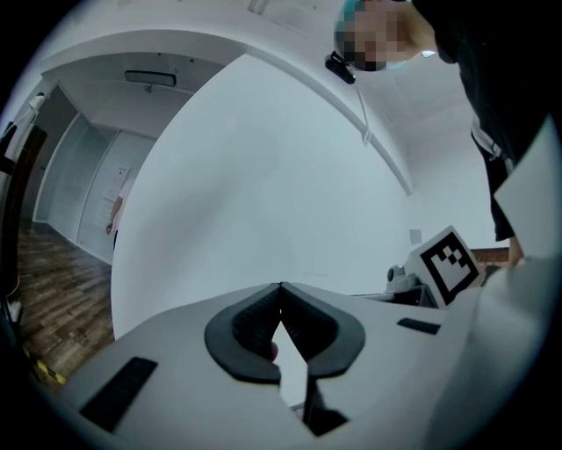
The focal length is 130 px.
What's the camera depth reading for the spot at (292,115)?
20.7 inches
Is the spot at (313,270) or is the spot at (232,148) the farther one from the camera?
The spot at (313,270)
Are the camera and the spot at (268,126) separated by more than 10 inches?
Yes
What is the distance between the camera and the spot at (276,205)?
17.4 inches
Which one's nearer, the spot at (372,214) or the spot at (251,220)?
The spot at (251,220)
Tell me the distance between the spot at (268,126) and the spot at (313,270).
23.5 inches
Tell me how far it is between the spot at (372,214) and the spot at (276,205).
26.5 inches
